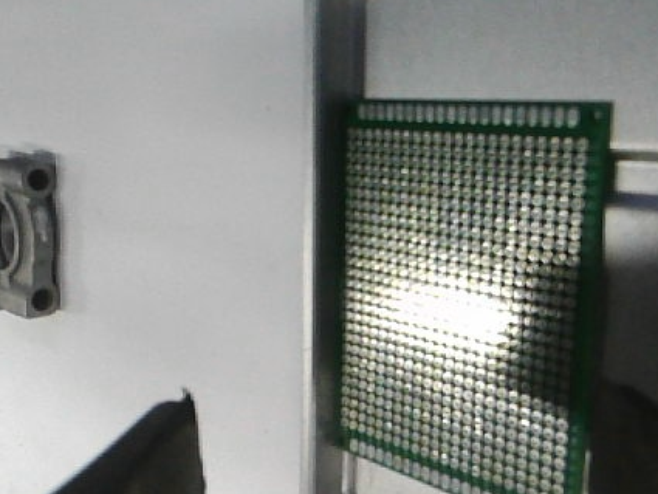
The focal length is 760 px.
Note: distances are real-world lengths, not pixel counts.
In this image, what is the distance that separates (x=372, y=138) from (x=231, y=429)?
0.316 ft

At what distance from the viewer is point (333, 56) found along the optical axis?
161 millimetres

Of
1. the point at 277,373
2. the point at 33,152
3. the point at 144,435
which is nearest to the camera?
the point at 144,435

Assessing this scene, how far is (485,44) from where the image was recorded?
0.458 feet

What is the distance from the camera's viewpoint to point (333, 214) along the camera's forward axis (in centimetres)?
16.8

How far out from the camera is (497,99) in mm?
139

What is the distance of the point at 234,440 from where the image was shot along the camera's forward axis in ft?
0.693

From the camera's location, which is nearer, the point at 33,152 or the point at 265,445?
the point at 265,445

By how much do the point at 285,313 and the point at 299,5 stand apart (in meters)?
0.074

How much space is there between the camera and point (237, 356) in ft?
0.676

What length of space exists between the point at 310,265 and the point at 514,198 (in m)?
0.051

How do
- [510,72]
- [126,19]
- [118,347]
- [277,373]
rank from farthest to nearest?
1. [118,347]
2. [126,19]
3. [277,373]
4. [510,72]

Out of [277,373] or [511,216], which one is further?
[277,373]

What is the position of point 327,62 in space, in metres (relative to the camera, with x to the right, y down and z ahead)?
(0.000, -0.039, 0.161)

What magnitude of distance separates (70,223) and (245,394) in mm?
95

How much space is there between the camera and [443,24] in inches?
5.72

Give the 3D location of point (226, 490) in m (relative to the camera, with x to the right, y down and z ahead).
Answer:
(-0.028, 0.068, 0.216)

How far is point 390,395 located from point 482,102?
0.215 feet

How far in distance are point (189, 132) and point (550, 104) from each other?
10.9cm

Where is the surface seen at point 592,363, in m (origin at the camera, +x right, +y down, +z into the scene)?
(0.046, 0.020, 0.131)

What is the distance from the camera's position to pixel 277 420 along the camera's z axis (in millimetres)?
198

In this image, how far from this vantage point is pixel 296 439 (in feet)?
0.634

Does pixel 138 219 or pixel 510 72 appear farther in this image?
pixel 138 219
